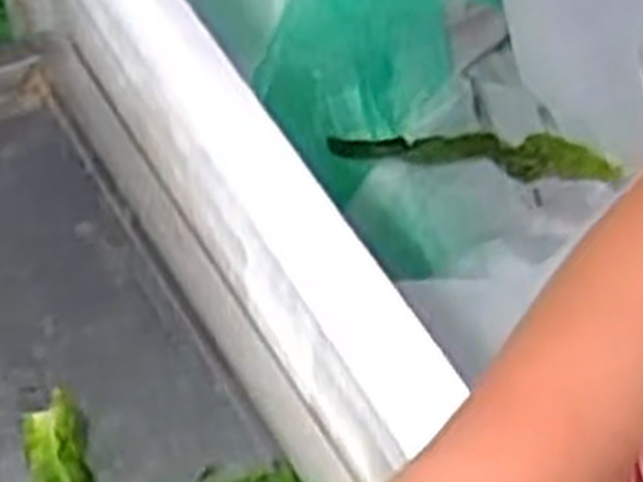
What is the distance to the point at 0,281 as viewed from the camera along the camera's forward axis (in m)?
0.63

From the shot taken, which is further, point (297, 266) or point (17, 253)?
point (17, 253)

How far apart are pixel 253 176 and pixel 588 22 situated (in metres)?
0.29

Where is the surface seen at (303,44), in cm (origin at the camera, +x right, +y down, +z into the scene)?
(-1.2, -13.3, 90.9)

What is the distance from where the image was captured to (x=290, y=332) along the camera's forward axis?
54.9cm

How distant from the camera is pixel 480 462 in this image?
1.209 feet

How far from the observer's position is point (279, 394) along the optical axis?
0.57 m

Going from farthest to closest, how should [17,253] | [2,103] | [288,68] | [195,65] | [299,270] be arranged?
[288,68] → [2,103] → [17,253] → [195,65] → [299,270]

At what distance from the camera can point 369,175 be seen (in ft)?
2.56

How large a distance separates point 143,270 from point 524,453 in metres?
0.30

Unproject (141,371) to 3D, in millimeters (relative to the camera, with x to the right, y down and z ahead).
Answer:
(-80, 58, 599)

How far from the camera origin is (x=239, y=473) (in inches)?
21.99

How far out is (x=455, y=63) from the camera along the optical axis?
818 millimetres

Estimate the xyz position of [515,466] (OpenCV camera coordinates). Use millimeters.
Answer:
(54, 63, 367)

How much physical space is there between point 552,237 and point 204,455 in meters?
0.24

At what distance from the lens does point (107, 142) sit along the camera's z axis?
0.69m

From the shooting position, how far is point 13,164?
0.69 m

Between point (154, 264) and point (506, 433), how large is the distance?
0.968ft

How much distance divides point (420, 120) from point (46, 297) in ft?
0.86

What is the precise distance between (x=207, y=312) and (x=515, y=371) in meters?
0.25

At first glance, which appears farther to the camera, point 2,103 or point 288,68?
point 288,68

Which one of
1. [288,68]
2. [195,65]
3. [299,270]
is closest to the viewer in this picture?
[299,270]

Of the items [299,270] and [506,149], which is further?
[506,149]
